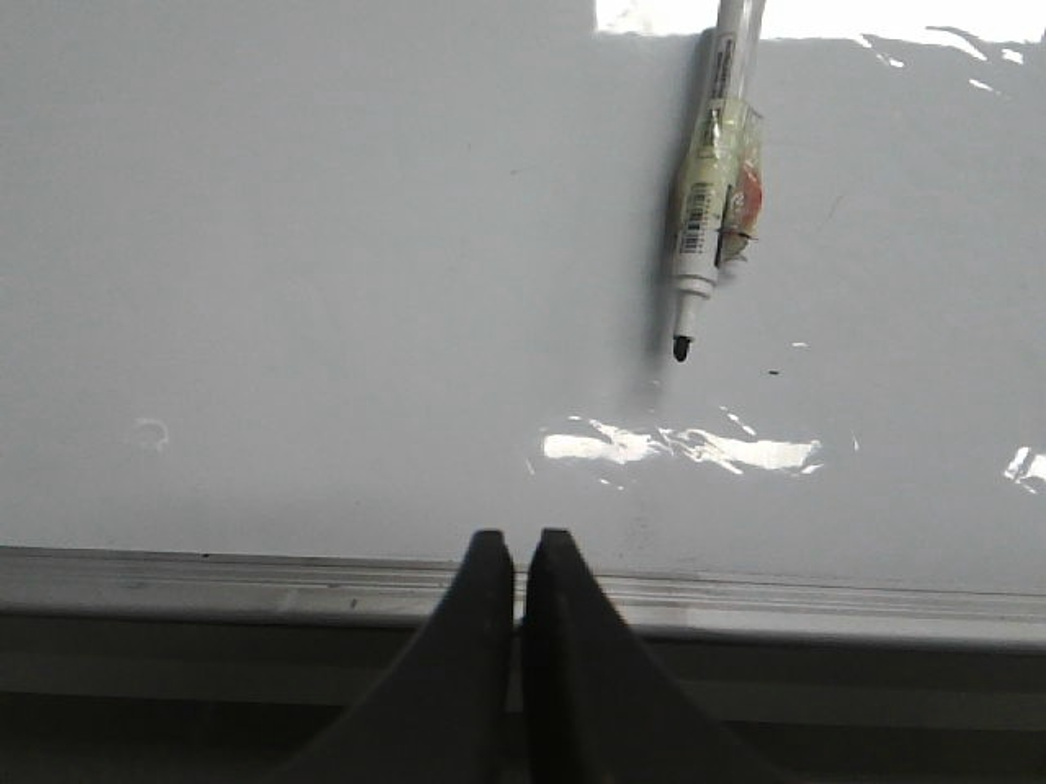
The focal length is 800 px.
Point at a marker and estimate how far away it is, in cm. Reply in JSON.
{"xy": [713, 159], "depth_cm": 25.8}
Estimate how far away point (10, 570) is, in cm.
25.5
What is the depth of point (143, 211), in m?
0.27
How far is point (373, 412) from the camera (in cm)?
26.8
